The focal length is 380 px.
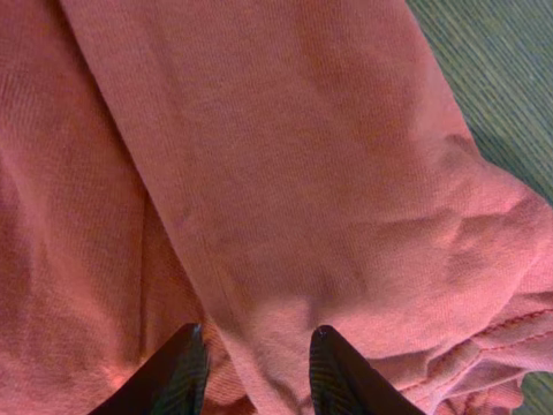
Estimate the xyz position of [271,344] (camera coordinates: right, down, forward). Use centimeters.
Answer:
(-0.1, 3.6, 9.9)

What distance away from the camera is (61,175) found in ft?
0.275

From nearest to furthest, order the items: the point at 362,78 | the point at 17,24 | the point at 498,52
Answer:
1. the point at 17,24
2. the point at 362,78
3. the point at 498,52

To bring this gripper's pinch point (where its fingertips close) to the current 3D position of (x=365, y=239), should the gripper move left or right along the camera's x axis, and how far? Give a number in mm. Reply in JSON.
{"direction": "right", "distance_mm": 30}

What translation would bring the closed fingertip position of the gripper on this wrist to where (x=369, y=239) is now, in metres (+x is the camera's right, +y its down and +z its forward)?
(0.031, -0.026, 0.009)

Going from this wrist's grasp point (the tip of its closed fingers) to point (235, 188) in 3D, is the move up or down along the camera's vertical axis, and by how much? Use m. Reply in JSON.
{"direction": "up", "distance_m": 0.039}

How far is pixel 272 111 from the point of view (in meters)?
0.099

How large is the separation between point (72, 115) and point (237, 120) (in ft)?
0.131

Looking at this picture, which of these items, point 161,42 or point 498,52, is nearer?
point 161,42

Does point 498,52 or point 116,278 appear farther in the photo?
point 498,52

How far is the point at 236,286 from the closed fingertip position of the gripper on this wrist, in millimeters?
15

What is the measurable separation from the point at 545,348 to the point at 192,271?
0.106 meters

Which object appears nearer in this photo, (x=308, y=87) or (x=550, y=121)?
(x=308, y=87)

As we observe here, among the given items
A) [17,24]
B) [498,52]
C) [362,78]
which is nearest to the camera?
[17,24]

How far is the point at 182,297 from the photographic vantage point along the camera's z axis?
0.315 feet

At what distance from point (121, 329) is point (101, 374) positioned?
1.3cm

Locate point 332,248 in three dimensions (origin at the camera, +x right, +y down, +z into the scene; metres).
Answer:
(0.015, 0.011, 0.102)

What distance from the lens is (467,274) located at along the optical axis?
0.107 m

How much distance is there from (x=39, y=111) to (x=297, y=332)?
83mm

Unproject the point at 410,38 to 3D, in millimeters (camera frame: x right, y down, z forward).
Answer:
(35, -45, 100)

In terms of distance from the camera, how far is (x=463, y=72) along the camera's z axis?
121mm

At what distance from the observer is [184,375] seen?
0.075 metres

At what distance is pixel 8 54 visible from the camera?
0.250ft

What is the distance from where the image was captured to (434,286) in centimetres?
10.6

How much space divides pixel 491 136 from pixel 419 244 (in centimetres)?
5.1

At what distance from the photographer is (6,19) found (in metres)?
0.076
